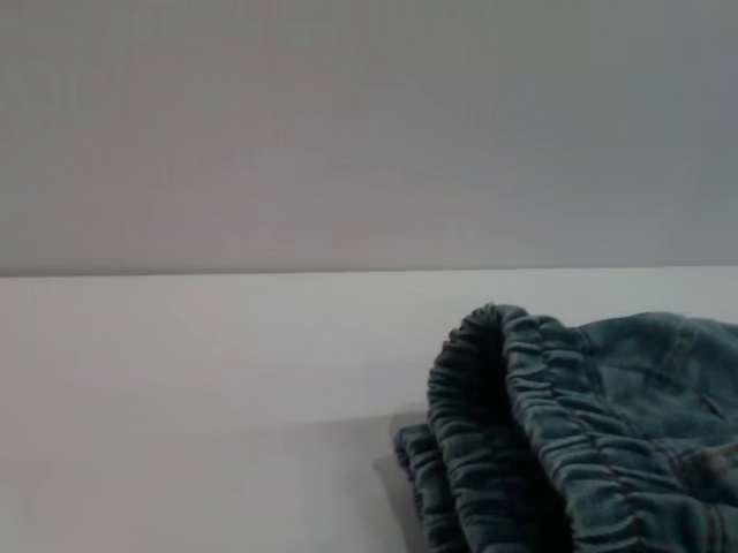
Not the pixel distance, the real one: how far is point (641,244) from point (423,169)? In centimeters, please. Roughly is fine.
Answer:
19 cm.
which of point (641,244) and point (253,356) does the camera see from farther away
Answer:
Point (641,244).
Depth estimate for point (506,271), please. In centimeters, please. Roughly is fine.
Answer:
47 cm.
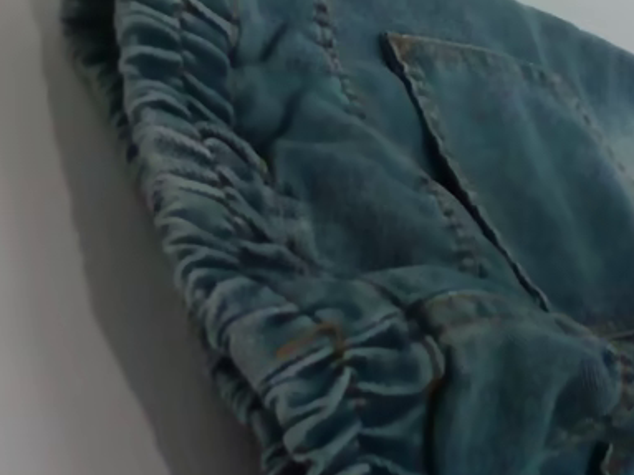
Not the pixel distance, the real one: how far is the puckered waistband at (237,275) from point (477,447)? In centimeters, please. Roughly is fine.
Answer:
7 cm.
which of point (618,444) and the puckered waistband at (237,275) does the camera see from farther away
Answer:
Point (618,444).
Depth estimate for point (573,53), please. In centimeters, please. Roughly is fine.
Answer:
45 cm.
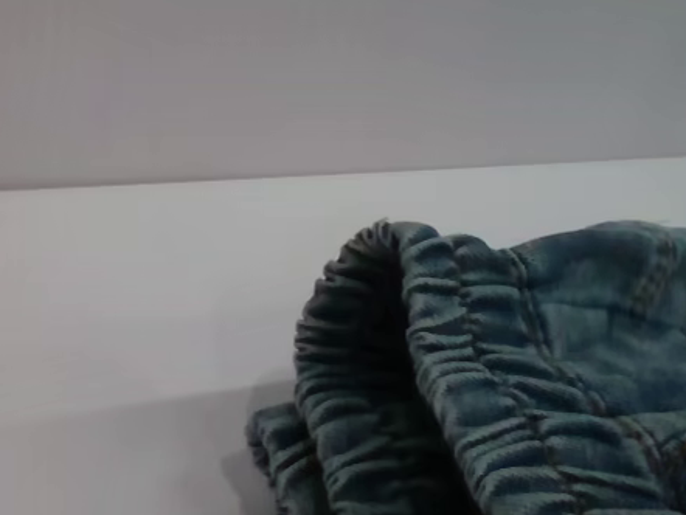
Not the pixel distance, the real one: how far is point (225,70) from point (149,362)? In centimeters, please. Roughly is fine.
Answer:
13 cm.
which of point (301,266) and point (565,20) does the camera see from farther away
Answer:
Point (565,20).
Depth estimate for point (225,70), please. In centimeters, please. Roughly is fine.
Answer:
37 cm.
